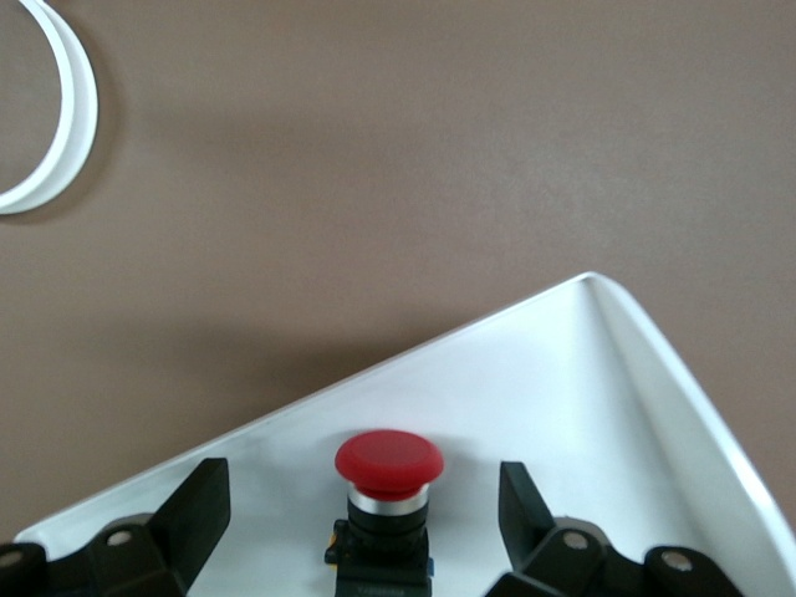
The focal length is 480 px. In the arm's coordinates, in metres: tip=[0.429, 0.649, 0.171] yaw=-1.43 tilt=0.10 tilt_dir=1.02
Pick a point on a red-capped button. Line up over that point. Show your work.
Red-capped button: pixel (388, 463)
Going straight down, the gripper lands at: (370, 473)
Gap right in the image ≈ 0.006 m
Gap up in the image ≈ 0.002 m
Image right, in the arm's axes = (cos(yaw), sin(yaw)) = (cos(-1.43), sin(-1.43)) = (0.140, -0.990)
Image up, in the arm's axes = (-sin(yaw), cos(yaw)) = (0.990, 0.140)
Move = gap right × image right + gap up × image up = 0.006 × (0.140, -0.990) + 0.002 × (0.990, 0.140) = (0.003, -0.006) m
Goal = tip + move = (0.429, 0.649) + (0.003, -0.006) = (0.432, 0.643) m
Length of the move = √(0.003² + (-0.006)²) = 0.007 m
Lined up already (within 0.02 m)? 0.007 < 0.02, so yes
